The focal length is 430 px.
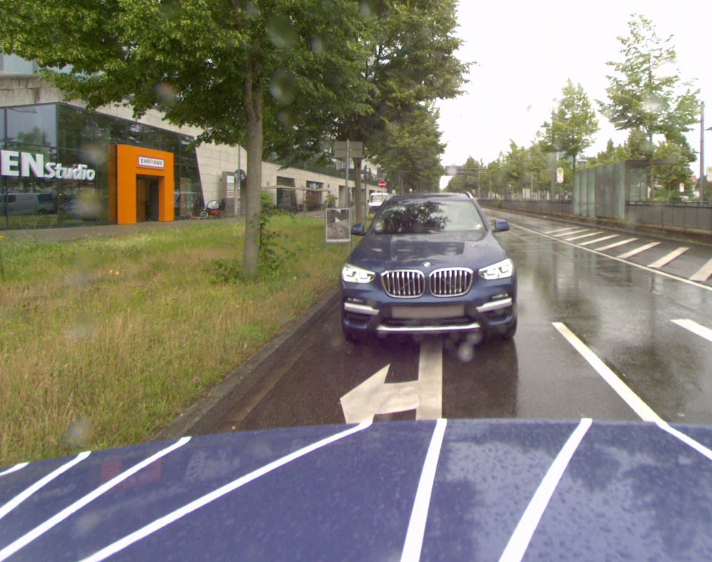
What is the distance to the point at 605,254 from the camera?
431 inches

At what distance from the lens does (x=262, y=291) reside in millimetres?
7184

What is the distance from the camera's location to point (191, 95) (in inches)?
288

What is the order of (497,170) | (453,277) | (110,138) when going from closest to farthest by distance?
1. (453,277)
2. (110,138)
3. (497,170)

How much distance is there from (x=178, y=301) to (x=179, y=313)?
0.67 meters

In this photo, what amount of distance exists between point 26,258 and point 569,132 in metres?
23.6

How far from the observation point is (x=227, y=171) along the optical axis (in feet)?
113

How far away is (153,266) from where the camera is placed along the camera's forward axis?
951cm

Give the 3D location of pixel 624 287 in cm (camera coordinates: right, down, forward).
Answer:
(490, 18, 710)

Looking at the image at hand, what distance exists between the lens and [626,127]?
14.0m

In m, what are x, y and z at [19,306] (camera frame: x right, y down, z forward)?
(-4.23, 0.23, 6.77)

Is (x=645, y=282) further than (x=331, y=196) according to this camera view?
No

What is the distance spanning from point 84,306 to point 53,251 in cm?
678

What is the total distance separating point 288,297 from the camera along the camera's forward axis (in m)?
6.81

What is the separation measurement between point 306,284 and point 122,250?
6095mm

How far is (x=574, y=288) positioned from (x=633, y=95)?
11434mm

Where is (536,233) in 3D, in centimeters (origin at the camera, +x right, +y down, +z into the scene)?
(822, -205, 1802)

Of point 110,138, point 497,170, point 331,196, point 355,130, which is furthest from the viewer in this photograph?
point 331,196

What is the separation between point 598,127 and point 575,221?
262 inches

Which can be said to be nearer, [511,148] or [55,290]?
[55,290]

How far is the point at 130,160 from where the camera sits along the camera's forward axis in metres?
23.8

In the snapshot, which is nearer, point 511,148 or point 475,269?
point 475,269

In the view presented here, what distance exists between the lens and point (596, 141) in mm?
22562
